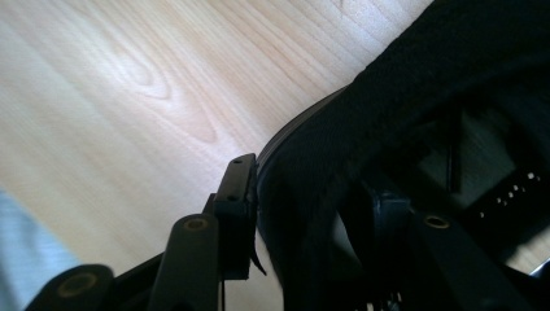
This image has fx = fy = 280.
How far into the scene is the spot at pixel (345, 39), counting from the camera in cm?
about 15.5 cm

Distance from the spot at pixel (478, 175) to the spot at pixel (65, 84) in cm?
about 24.4 cm

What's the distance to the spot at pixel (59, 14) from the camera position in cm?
about 16.5 cm

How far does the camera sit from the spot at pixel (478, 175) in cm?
about 15.3 cm

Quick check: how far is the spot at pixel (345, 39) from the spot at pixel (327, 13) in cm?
about 1.7 cm

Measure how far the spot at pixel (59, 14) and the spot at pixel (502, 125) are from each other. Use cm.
about 25.5 cm

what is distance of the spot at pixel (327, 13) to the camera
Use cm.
about 15.4 cm

